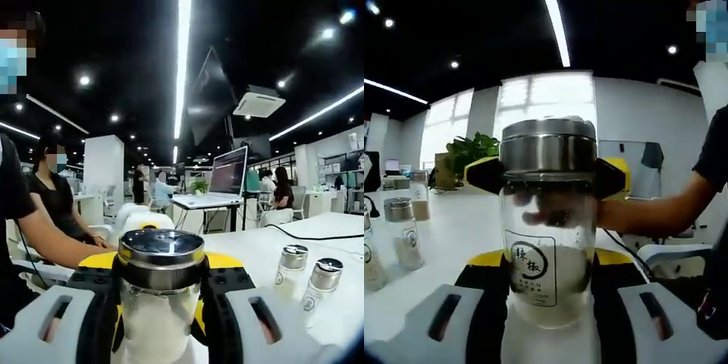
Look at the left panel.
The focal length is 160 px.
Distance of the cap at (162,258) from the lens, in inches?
Around 3.0 inches

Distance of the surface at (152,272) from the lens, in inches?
Around 2.9 inches

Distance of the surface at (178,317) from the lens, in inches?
Around 3.1 inches

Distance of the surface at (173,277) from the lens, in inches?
Around 3.0 inches

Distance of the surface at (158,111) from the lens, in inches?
Around 143.3 inches

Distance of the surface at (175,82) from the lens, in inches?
Around 100.3 inches

